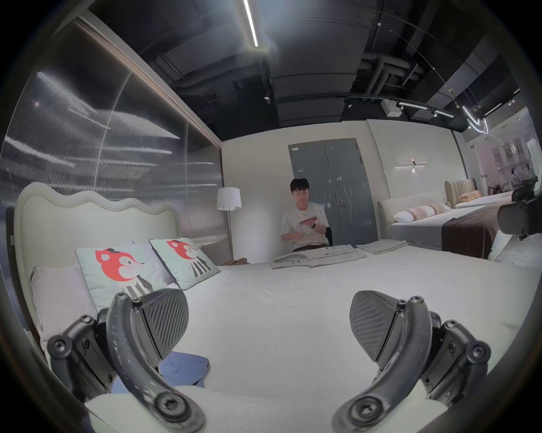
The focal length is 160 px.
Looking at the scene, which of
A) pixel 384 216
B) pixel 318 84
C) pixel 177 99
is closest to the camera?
pixel 177 99

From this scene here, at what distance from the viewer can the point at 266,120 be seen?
118.46 inches

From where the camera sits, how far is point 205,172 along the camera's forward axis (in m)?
2.381

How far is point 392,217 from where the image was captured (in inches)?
92.46

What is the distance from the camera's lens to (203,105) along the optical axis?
9.354 ft

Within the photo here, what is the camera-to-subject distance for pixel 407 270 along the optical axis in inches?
20.29

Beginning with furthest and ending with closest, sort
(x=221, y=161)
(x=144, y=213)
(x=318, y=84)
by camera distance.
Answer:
(x=221, y=161)
(x=318, y=84)
(x=144, y=213)

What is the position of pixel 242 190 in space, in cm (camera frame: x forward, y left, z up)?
(296.9, 54.4, 47.5)

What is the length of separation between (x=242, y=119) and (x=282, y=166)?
57.98 inches

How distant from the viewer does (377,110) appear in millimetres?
2724

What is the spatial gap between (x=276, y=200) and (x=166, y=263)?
226.5 centimetres

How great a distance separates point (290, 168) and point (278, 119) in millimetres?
1010

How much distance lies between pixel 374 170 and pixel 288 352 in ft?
11.034

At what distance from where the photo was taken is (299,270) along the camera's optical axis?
0.933 metres

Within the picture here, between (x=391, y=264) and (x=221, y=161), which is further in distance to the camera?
(x=221, y=161)

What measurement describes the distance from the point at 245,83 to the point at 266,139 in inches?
52.35

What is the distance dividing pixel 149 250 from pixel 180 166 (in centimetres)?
129.4

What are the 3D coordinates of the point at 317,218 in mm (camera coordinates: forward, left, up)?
(1565, -462, -19)

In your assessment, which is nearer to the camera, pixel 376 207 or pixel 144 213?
pixel 144 213

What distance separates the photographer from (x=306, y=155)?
288.2 centimetres

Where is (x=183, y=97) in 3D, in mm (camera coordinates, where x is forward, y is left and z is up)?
(2320, 1764, 2390)

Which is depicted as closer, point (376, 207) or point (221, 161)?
point (376, 207)

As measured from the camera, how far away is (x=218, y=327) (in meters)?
0.406
